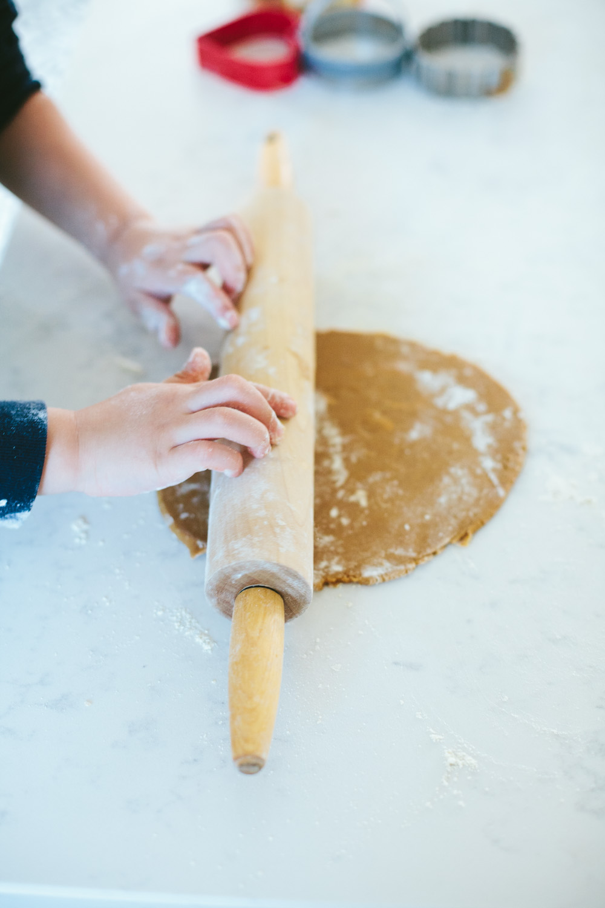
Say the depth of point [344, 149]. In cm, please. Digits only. 78.2
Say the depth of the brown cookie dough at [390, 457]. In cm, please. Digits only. 55.3
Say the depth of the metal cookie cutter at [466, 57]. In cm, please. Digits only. 85.1
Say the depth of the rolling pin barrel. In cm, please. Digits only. 49.1
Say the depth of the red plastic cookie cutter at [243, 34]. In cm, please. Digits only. 87.2
